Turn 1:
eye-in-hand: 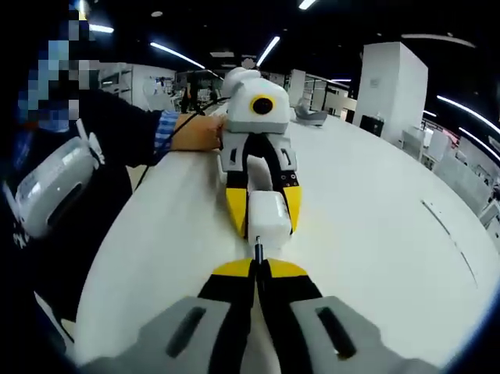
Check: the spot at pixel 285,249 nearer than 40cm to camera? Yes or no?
Yes.
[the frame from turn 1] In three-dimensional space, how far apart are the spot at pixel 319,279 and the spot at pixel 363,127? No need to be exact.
312cm.
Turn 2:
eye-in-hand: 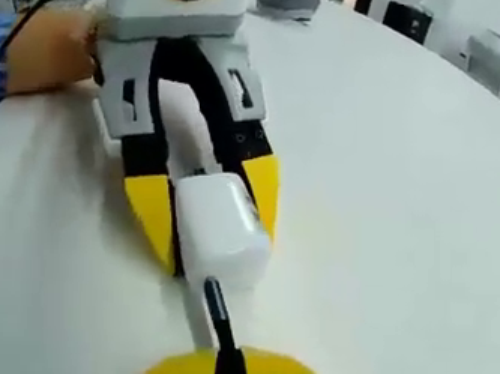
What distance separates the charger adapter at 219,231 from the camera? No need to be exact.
13cm.
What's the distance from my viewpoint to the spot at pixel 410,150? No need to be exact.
30cm.
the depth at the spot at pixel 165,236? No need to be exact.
14cm.
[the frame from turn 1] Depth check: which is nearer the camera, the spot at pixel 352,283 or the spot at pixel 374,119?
The spot at pixel 352,283.
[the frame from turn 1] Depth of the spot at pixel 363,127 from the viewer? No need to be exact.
238cm.
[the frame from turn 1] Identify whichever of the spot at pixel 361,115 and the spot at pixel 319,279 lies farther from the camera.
The spot at pixel 361,115.
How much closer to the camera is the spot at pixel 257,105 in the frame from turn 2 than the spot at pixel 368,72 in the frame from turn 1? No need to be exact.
196cm.
